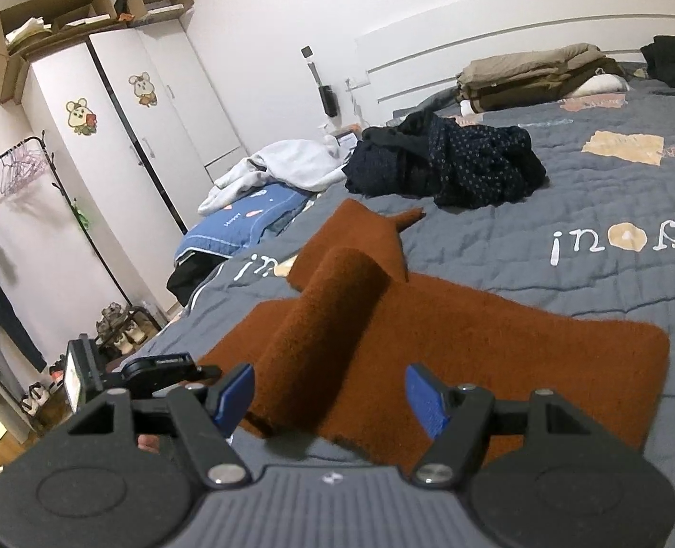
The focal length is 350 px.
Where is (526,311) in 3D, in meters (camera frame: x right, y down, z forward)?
(0.181, 0.035, 0.307)

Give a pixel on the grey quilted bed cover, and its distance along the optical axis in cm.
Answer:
(598, 214), 39.2 cm

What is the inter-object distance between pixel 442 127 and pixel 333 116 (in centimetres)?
148.7

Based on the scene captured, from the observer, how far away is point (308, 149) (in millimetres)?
1182

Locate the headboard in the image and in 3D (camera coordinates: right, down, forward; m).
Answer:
[523,32], at (0.787, -1.031, 1.102)

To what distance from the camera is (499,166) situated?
504 millimetres

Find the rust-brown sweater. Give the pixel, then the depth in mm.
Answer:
[469, 338], 298 mm

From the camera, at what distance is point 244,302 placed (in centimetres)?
59.9

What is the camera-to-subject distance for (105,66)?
1.48m

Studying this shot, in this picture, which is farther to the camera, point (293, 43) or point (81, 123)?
point (293, 43)

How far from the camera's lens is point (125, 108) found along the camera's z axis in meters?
1.62

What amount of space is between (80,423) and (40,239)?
2.35m

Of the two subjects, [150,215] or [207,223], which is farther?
[150,215]

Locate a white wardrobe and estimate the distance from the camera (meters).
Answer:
(121, 123), 1.625 meters

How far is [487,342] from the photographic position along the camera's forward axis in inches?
11.31

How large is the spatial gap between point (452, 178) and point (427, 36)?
4.125 feet

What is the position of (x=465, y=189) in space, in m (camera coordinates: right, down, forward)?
(0.208, -0.140, 0.547)

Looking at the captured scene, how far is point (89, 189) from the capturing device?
4.949 ft

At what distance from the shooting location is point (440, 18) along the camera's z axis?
4.130 ft

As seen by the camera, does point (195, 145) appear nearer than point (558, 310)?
No

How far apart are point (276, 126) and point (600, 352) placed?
88.91 inches
